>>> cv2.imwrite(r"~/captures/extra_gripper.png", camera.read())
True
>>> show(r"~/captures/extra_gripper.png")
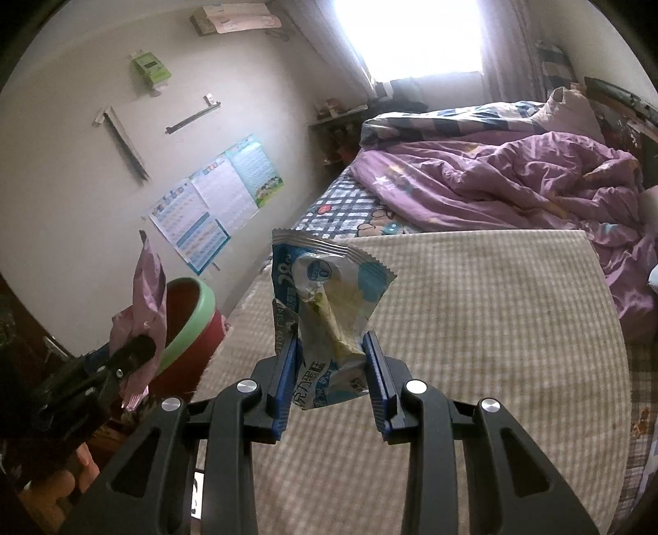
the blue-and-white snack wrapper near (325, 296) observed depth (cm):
10.6
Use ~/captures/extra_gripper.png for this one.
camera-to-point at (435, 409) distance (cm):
6.3
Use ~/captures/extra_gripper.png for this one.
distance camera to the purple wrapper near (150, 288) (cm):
14.0
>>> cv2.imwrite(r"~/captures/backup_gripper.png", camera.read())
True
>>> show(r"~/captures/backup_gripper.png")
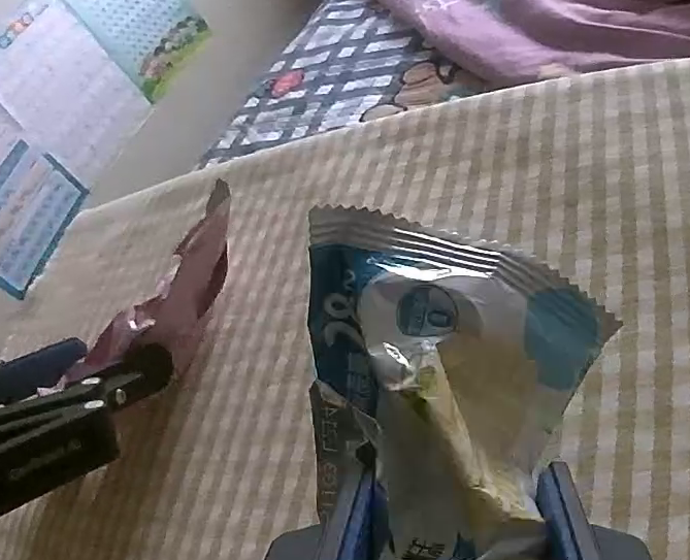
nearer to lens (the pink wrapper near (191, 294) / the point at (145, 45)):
pink wrapper near (191, 294)
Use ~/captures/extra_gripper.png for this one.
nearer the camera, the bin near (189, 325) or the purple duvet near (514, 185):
bin
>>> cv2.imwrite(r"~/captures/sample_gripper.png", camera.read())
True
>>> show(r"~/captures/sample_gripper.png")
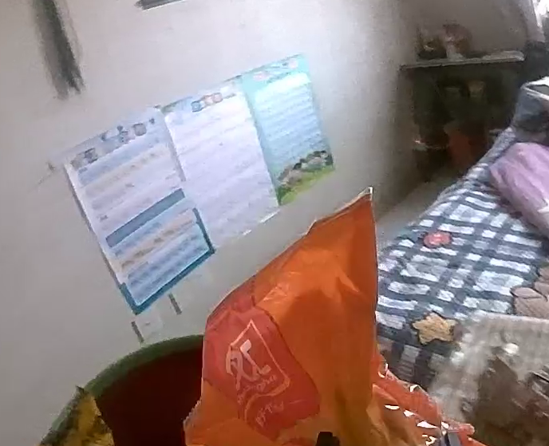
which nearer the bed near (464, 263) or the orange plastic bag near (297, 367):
orange plastic bag
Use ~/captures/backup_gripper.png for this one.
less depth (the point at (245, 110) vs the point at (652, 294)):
point at (652, 294)
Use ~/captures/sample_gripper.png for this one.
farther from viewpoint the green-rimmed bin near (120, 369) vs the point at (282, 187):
point at (282, 187)
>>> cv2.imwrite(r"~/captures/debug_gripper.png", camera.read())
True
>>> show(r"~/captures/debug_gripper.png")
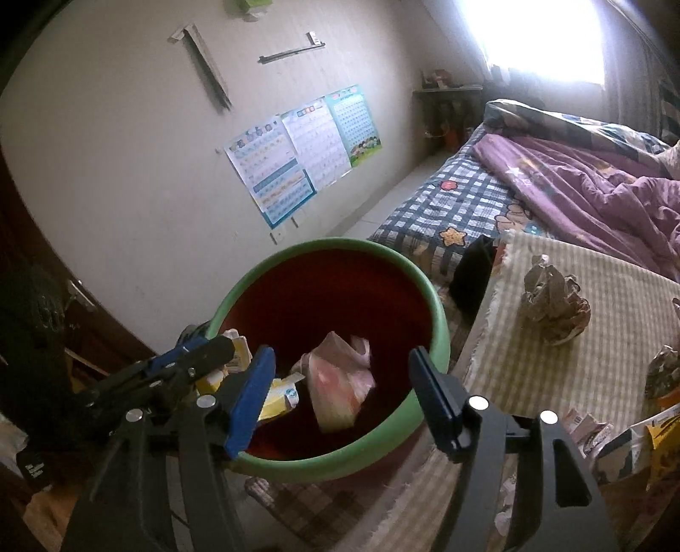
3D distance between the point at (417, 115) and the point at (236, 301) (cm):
261.9
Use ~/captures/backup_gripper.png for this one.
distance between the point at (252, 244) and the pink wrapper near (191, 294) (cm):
5.3
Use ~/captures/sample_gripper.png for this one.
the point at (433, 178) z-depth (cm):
280.9
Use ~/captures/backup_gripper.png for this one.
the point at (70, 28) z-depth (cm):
171.8
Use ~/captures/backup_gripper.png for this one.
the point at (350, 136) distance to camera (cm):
30.6
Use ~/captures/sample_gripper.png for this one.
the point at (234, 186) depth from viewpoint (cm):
187.1
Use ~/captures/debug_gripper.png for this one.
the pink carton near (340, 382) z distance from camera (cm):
20.9
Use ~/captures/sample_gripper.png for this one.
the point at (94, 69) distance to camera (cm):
142.6
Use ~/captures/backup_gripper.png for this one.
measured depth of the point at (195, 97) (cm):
211.7
